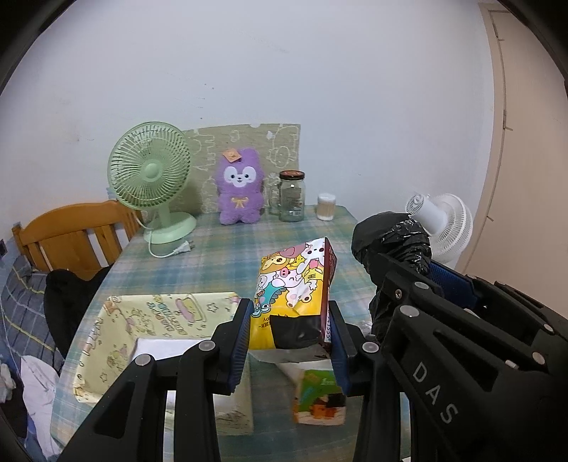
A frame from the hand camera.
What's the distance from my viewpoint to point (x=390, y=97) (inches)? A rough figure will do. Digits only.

23

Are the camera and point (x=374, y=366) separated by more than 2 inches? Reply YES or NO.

YES

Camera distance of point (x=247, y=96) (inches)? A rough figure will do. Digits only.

21

